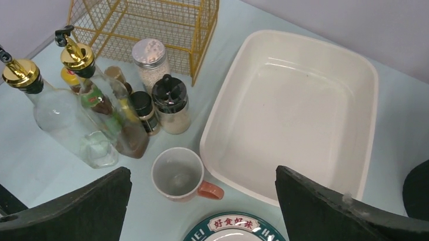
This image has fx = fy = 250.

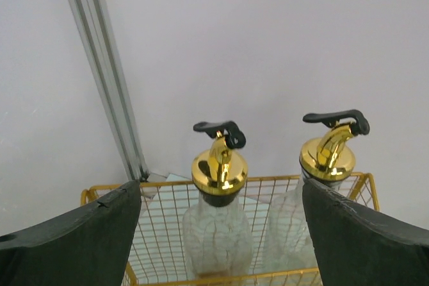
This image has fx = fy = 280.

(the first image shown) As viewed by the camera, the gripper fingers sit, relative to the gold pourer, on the right.
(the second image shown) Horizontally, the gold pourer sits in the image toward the right.
